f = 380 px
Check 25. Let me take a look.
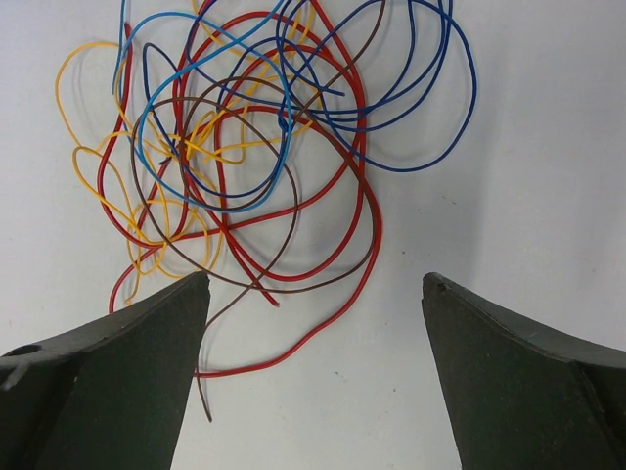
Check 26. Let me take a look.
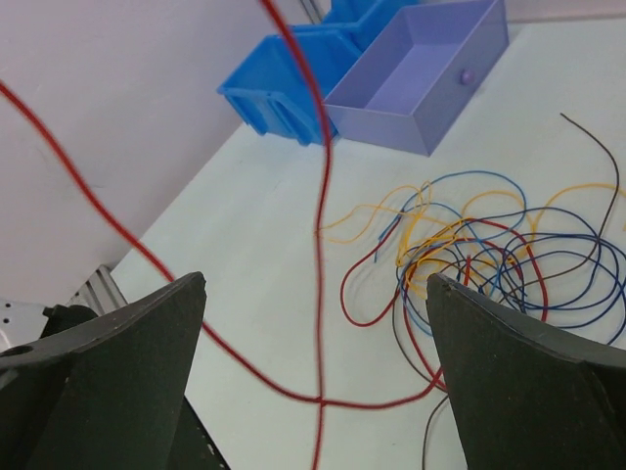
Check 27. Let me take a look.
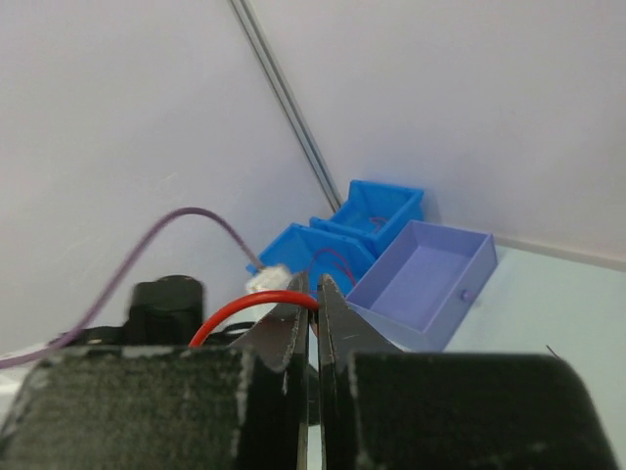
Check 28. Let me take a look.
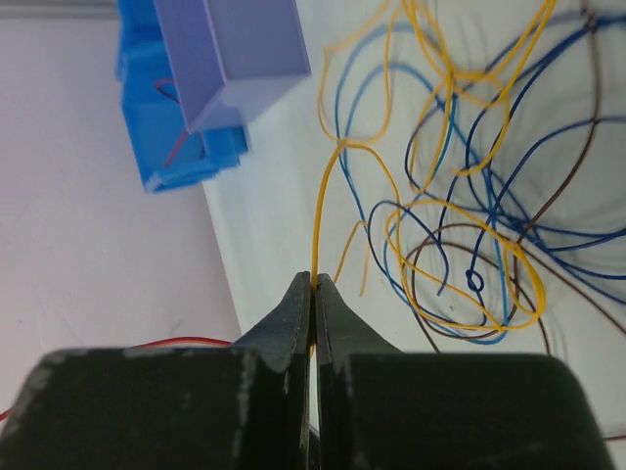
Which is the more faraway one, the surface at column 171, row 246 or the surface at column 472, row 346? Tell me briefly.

The surface at column 171, row 246 is farther.

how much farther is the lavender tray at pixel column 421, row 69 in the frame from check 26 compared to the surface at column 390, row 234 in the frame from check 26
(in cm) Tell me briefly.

14.5 cm farther.

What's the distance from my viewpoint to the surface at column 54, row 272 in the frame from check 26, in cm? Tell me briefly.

I'd estimate 72.7 cm.

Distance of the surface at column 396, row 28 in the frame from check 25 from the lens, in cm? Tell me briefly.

Roughly 20.4 cm.

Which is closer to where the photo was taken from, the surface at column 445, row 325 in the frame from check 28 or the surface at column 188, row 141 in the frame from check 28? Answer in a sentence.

The surface at column 445, row 325 in the frame from check 28 is closer to the camera.

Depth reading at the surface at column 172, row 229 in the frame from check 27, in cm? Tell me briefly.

Maybe 79.7 cm.

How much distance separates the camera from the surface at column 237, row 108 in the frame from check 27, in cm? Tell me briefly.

It's roughly 83.2 cm from the lens.

